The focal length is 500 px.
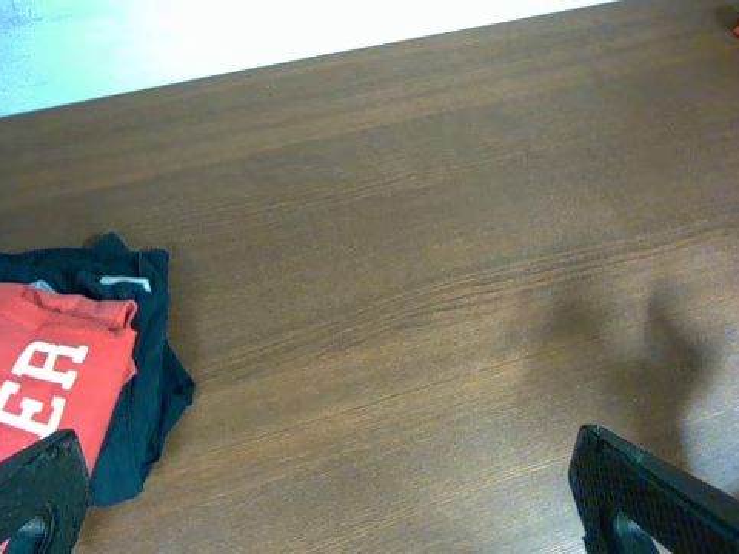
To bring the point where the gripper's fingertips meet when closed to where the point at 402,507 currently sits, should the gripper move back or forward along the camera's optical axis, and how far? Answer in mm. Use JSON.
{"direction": "forward", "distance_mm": 359}

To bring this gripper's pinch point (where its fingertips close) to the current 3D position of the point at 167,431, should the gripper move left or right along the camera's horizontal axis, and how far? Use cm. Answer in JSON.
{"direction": "left", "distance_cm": 17.6}

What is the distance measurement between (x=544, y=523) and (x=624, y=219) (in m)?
0.37

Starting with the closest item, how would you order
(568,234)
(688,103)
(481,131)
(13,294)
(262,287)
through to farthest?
(13,294), (262,287), (568,234), (481,131), (688,103)

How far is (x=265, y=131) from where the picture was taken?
2.066 ft

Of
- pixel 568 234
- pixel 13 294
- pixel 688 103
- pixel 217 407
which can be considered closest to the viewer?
pixel 13 294

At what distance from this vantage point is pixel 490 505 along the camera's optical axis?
46.3cm

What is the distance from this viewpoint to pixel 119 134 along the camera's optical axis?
0.61 metres

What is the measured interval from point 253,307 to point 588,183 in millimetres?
439

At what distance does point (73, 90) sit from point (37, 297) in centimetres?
33.3

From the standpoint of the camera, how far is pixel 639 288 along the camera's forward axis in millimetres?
583

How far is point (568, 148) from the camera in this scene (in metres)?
0.67

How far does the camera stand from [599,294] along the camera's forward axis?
0.57 metres

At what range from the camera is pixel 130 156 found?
59.3cm

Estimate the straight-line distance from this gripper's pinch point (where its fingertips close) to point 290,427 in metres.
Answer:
0.40

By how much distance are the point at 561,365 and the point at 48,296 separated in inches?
19.66

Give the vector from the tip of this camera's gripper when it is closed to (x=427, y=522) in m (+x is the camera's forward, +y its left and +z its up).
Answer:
(0.356, -0.059, -0.186)

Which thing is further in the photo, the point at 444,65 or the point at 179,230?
the point at 444,65

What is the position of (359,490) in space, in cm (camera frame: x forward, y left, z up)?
(45.6, 1.0, -19.5)

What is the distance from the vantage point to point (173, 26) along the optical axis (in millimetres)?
587

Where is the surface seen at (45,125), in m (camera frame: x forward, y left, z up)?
(0.600, 0.410, 0.192)

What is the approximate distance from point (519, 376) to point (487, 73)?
435 millimetres

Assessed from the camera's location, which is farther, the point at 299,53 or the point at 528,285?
the point at 299,53

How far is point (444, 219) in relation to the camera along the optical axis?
59.7 centimetres

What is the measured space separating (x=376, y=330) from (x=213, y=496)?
222mm

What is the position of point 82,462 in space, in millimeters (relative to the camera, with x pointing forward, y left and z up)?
(90, 54, -35)

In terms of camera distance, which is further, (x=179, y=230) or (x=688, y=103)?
(x=688, y=103)
